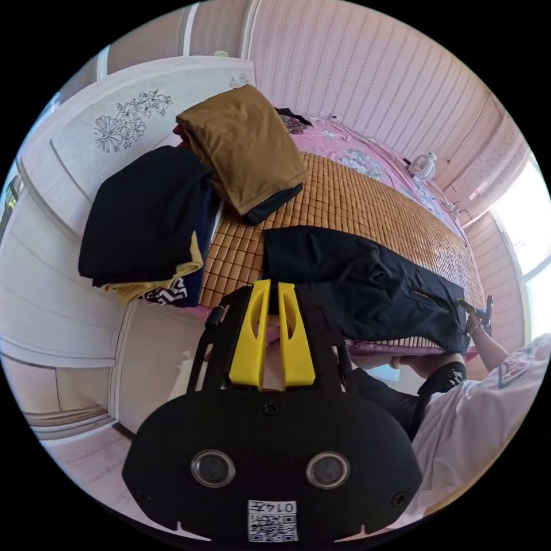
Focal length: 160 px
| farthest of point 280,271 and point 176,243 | Point 280,271. |
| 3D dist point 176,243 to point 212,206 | 8 in. |
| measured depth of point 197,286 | 13 in. |
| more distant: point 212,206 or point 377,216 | Point 377,216. |
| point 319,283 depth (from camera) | 16 in. |
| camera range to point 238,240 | 18 in. |
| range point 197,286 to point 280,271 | 8 in. |
